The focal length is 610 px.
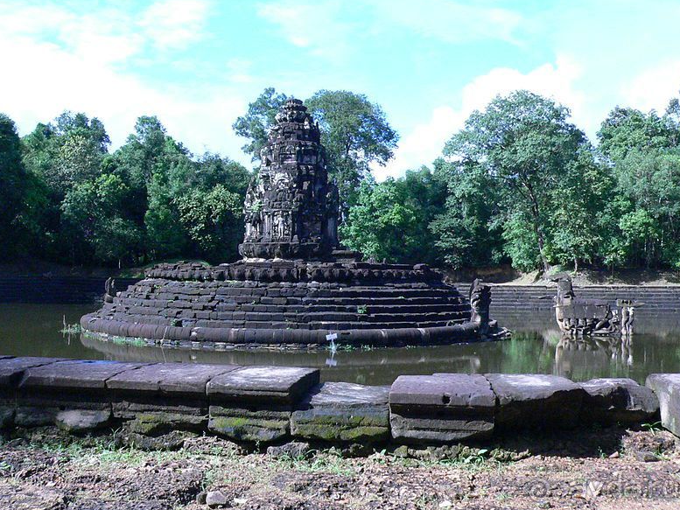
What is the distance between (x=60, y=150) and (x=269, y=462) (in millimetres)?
40094

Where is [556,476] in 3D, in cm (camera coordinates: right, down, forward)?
(108, 111, 307)

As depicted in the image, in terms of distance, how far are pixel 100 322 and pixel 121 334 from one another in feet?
4.06

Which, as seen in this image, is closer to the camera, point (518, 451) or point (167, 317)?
point (518, 451)

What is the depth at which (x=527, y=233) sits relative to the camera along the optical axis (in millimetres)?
34473

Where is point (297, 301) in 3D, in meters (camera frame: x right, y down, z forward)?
(-0.93, 1.03, 13.52)

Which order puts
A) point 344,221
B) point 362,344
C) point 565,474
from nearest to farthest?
point 565,474 < point 362,344 < point 344,221

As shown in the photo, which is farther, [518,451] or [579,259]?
[579,259]

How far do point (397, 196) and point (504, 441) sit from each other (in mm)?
33051

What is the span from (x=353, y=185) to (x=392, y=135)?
15.0 feet

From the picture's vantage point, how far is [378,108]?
139 ft

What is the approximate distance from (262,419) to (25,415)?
59.3 inches

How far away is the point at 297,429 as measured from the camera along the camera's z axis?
11.4 feet

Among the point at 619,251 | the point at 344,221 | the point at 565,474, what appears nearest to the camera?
the point at 565,474

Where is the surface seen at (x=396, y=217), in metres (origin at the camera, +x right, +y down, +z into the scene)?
(3.27, -2.17, 35.11)

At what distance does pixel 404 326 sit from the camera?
44.4 ft

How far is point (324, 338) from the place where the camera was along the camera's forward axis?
1248 cm

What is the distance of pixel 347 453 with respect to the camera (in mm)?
3423

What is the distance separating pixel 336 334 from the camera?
12.4 m

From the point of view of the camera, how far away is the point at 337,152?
1621 inches

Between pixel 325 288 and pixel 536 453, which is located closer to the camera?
pixel 536 453

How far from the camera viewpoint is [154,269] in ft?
54.3

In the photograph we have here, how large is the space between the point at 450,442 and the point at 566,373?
6563 millimetres
